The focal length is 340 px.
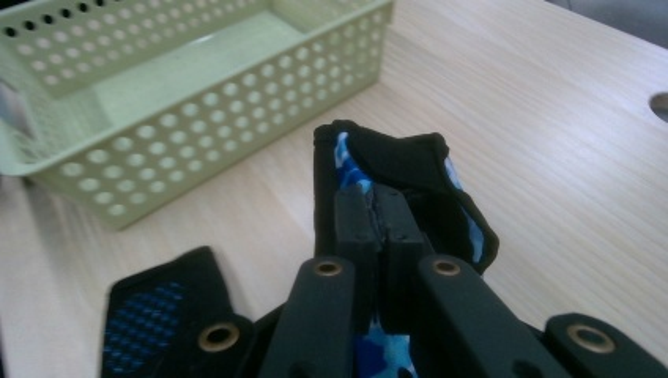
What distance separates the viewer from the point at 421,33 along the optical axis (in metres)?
0.381

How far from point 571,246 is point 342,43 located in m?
0.219

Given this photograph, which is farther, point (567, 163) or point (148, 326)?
point (567, 163)

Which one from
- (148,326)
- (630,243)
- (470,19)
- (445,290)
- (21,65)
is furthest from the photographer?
(470,19)

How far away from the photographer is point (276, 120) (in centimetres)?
27.7

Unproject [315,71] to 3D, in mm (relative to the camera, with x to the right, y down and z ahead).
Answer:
(-14, -92, 269)

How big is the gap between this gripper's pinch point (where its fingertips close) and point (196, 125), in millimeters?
165

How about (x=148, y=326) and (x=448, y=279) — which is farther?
(x=148, y=326)

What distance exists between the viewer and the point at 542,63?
34.2cm

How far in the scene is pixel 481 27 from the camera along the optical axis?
38.3 cm

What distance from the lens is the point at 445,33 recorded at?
37.9 centimetres

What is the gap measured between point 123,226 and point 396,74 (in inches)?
10.78

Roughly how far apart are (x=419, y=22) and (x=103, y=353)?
0.419 meters

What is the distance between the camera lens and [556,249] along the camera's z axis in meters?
0.228

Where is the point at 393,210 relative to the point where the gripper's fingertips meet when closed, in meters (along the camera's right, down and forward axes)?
(0.006, -0.001, -0.025)

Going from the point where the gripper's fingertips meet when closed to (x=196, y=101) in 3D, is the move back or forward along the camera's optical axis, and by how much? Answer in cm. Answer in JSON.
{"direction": "forward", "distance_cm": 10.6}

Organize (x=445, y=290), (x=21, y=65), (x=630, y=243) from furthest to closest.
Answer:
1. (x=21, y=65)
2. (x=630, y=243)
3. (x=445, y=290)

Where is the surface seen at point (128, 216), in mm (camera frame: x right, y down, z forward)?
(-148, 20, 246)

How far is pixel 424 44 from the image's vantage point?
368 millimetres

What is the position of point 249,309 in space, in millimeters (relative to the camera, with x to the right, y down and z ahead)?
(-52, 76, 215)

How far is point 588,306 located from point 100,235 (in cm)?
33.2

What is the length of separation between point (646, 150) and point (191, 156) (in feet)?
1.164

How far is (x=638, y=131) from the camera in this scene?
0.285m

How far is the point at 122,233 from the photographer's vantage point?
25.0 cm

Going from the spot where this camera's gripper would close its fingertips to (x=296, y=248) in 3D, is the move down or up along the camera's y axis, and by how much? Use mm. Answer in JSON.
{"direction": "down", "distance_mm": 34}

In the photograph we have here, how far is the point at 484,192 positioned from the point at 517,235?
3.9 centimetres

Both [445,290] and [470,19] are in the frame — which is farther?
[470,19]
